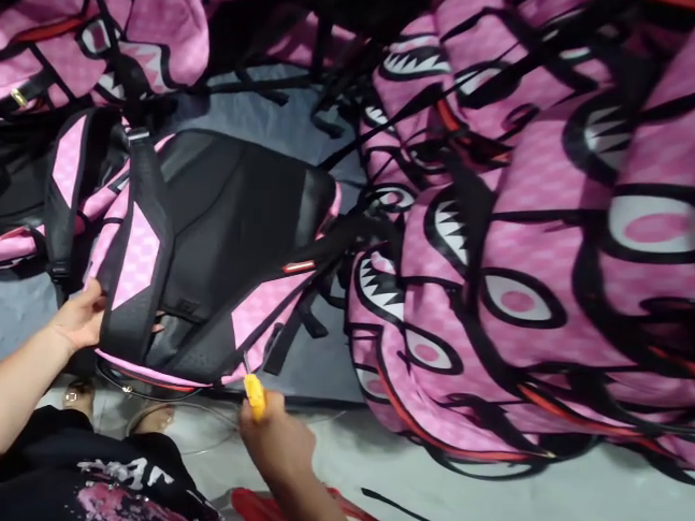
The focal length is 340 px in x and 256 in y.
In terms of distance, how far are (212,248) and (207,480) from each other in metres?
1.176

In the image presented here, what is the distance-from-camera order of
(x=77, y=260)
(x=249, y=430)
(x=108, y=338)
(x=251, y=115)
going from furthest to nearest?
(x=251, y=115) → (x=77, y=260) → (x=249, y=430) → (x=108, y=338)

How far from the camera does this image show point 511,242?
58.9 cm

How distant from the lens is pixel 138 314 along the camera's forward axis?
35.9cm

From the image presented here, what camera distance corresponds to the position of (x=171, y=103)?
0.712 meters

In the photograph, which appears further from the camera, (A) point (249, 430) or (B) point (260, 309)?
(B) point (260, 309)

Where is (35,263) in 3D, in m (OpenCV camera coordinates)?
(-0.456, -0.017, 0.421)

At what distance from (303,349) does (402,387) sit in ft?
0.491

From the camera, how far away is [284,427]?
40.2cm

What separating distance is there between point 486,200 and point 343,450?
1.314 meters

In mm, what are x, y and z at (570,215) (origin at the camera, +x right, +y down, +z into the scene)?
(198, -54, 569)

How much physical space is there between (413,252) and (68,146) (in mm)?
556

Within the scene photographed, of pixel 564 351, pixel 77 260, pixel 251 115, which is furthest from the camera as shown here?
pixel 251 115

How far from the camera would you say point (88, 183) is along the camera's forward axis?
0.485 m

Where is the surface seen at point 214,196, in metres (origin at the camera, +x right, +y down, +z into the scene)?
(-0.158, -0.125, 0.486)

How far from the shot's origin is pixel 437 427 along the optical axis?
59.7cm

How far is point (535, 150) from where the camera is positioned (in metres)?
0.628

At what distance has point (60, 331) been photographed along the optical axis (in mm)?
310

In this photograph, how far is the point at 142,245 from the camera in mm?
386

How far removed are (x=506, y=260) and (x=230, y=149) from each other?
0.383m

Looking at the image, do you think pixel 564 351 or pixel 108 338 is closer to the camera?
pixel 108 338

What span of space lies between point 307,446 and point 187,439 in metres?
0.931
